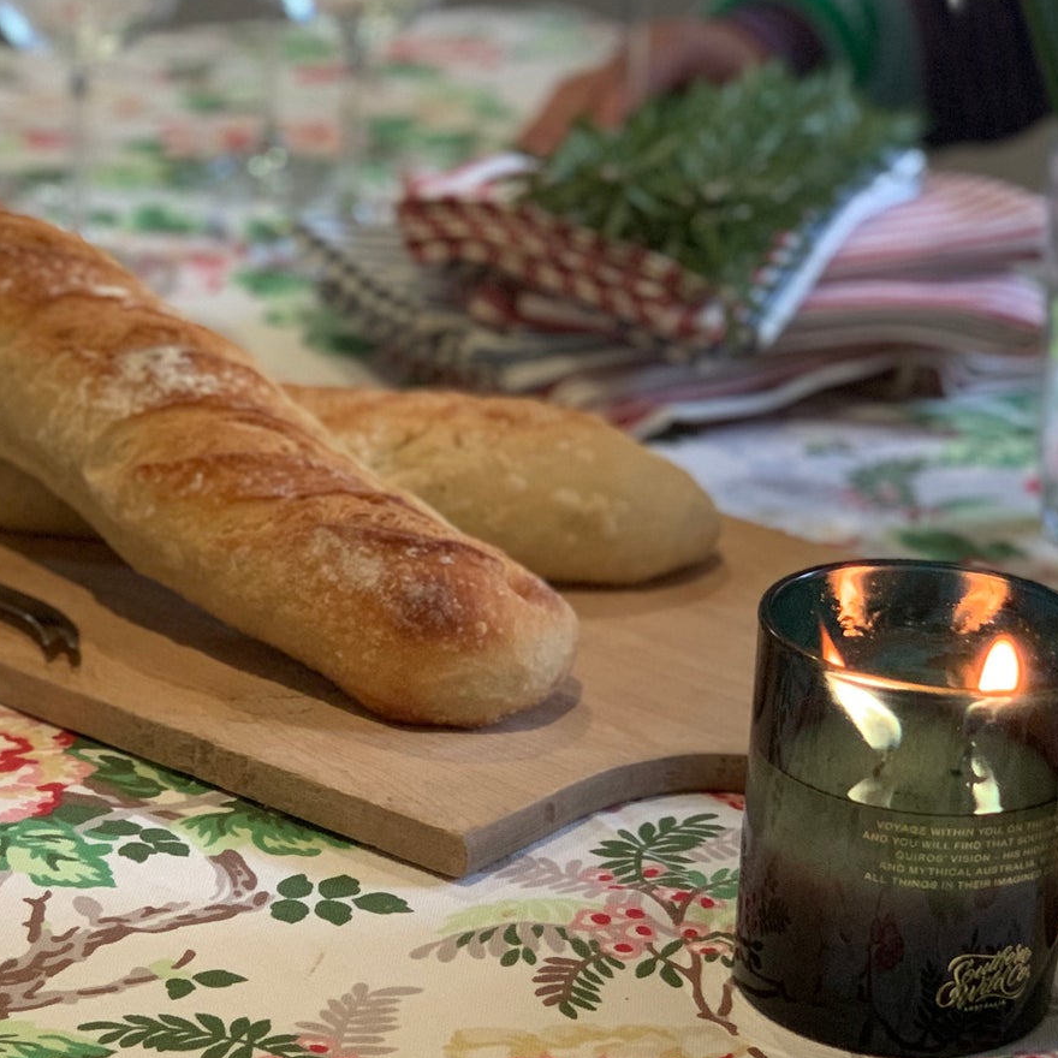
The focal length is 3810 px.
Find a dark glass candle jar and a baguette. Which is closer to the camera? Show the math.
Dark glass candle jar: at (916, 803), depth ≈ 92.3 cm
Baguette: at (392, 437), depth ≈ 113.8 cm
Comparison: 92.3 < 113.8
Closer: dark glass candle jar
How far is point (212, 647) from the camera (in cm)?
108.8
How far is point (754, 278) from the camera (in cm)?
130.6
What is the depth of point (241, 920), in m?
0.982
